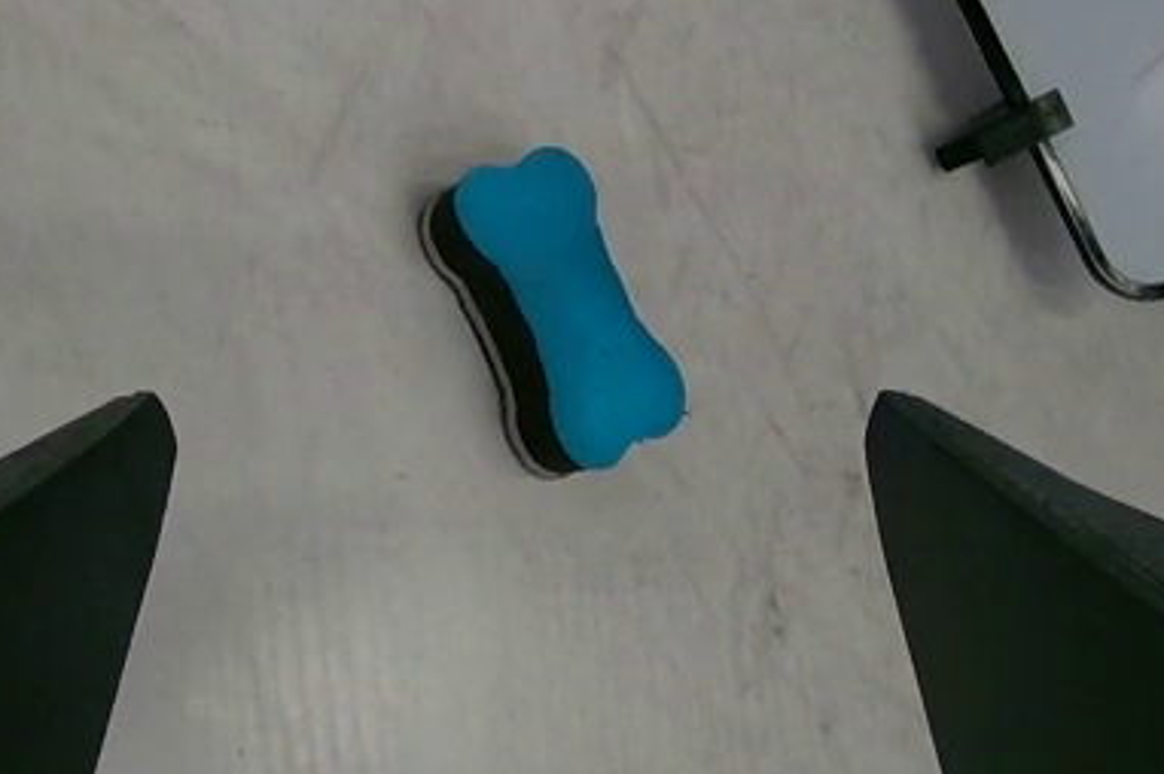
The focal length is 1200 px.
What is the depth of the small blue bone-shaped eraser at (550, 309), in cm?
26.3
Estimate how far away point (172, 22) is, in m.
0.25
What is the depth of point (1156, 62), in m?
0.38
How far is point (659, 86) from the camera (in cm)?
32.4
